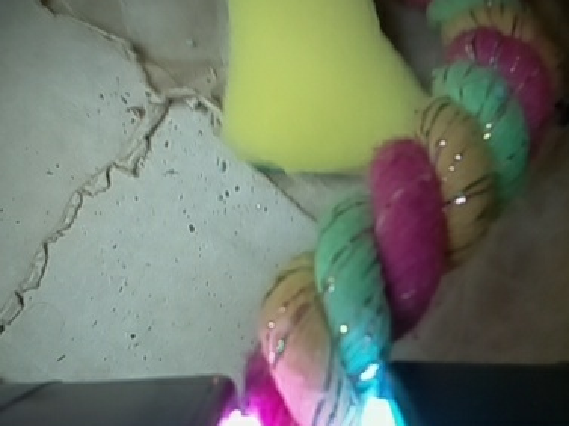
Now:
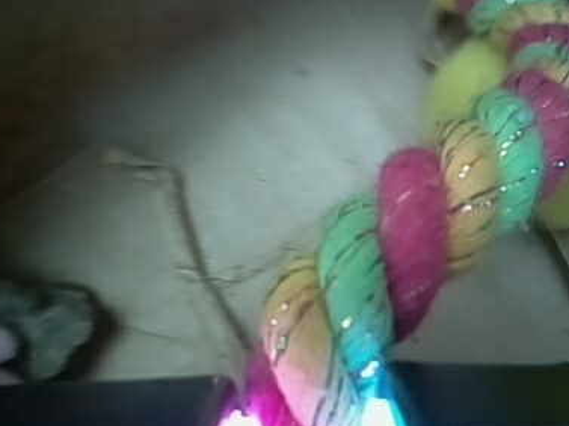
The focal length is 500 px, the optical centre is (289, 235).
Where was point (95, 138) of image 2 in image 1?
out of view
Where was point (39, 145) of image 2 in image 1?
out of view
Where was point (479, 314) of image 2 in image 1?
[219, 283]
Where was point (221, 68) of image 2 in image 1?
out of view
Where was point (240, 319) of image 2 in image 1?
out of view
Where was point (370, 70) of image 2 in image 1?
[23, 65]
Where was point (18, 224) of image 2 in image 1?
out of view
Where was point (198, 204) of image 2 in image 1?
out of view
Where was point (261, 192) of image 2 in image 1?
out of view
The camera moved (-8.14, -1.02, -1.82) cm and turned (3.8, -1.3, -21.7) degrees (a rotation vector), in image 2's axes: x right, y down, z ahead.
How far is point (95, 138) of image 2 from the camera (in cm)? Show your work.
Same point in image 1: out of view, so can't triangulate
Estimated depth ≈ 16.8 cm
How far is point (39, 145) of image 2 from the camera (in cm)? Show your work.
Same point in image 1: out of view, so can't triangulate
Estimated depth ≈ 16.4 cm
